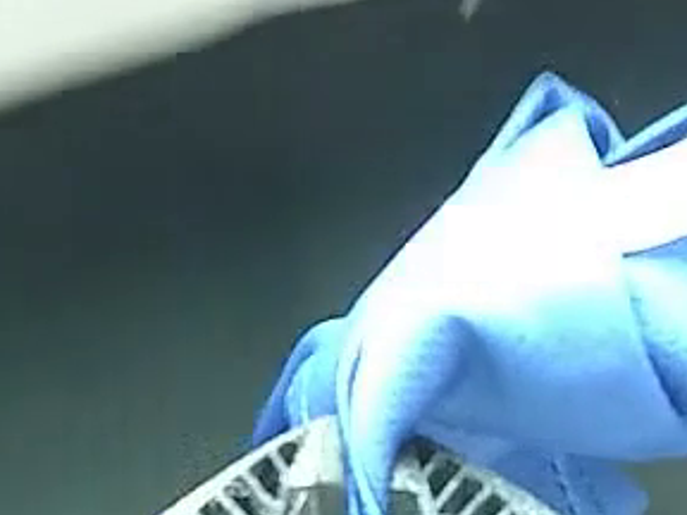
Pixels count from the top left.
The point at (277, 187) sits 19.6 in from the camera.
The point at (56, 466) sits 18.2 in from the camera.
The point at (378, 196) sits 18.7 in from the camera.
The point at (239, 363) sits 17.9 in from the camera.
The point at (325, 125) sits 20.0 in from the camera.
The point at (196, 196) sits 20.2 in from the camera.
